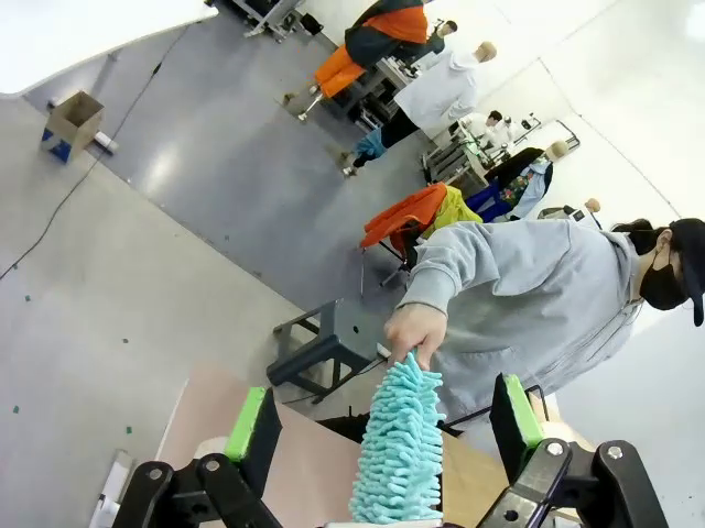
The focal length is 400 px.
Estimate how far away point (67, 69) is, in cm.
65.7
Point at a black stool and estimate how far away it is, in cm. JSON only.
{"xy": [346, 340], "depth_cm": 170.2}
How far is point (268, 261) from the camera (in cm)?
225.5
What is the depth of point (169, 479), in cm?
8.7
